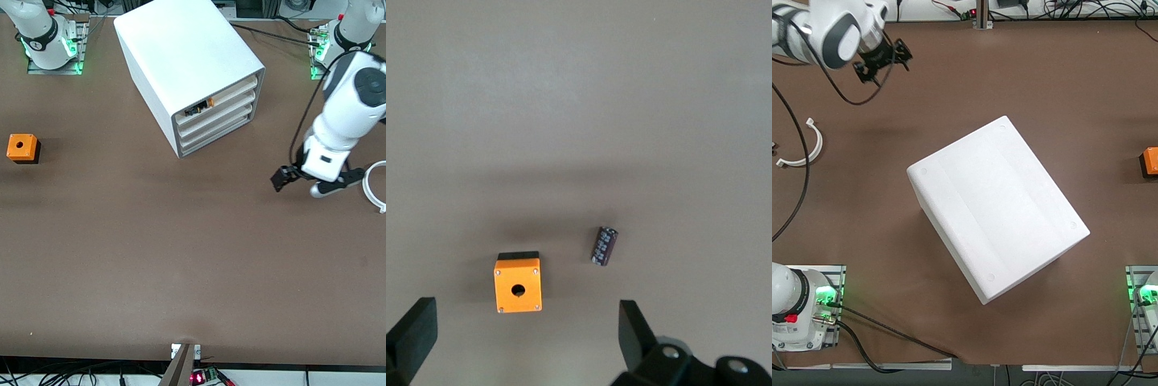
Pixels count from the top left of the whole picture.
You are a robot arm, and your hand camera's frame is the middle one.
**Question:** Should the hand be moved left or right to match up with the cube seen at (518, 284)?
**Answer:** left

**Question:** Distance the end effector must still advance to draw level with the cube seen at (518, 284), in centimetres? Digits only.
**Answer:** 32.6

